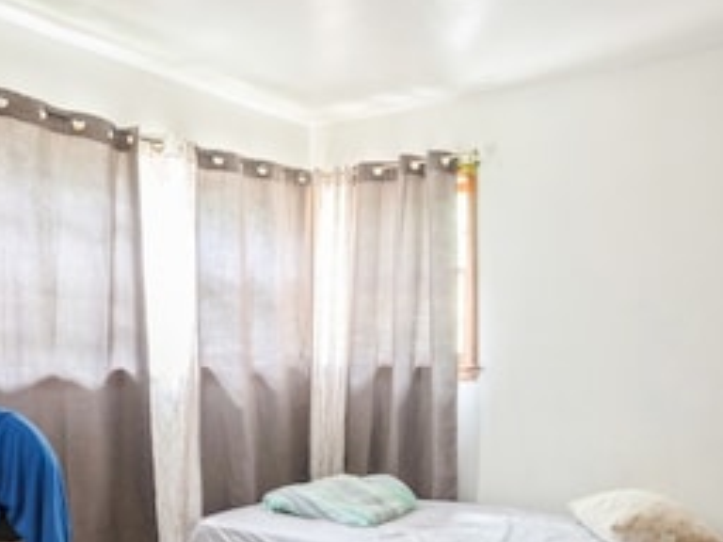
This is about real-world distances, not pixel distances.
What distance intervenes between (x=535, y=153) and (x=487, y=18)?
0.94 m

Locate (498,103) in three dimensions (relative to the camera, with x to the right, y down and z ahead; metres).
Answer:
(0.72, -0.85, 4.22)

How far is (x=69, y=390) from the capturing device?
3.37 metres

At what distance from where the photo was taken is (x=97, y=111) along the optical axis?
12.2ft

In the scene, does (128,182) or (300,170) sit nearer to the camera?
(128,182)

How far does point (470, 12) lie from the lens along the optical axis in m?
3.26

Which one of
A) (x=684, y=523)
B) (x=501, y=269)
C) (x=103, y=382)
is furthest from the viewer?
(x=501, y=269)

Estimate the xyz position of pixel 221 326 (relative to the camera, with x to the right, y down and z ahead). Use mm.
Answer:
(-710, 298, 4076)

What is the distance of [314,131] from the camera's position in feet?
16.2

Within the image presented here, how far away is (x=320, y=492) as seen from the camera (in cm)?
364

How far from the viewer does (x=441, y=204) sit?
13.8ft

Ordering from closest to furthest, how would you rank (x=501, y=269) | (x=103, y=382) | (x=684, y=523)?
(x=684, y=523), (x=103, y=382), (x=501, y=269)

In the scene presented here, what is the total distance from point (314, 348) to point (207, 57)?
1.63 metres

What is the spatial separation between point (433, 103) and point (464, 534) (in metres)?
2.34

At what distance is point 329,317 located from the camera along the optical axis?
4.51 meters

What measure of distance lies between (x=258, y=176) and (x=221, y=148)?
9.4 inches

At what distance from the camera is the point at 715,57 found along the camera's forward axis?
11.8 feet

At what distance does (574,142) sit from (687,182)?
0.59m

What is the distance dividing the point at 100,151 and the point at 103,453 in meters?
1.33

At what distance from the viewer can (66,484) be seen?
333cm

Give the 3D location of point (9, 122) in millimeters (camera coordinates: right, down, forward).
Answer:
(-1400, -574, 3305)

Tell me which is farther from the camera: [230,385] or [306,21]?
[230,385]
